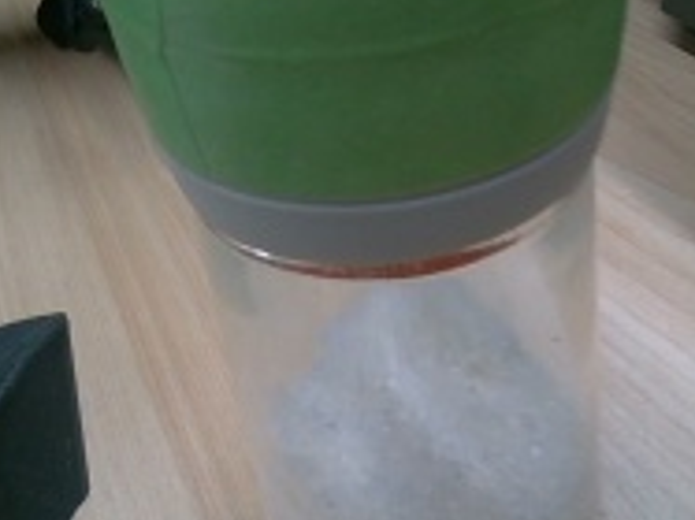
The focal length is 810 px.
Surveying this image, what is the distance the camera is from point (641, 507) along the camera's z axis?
0.136 meters

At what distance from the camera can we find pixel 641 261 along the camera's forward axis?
18.1 centimetres

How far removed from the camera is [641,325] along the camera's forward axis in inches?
6.56

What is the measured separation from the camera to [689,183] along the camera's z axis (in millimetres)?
198
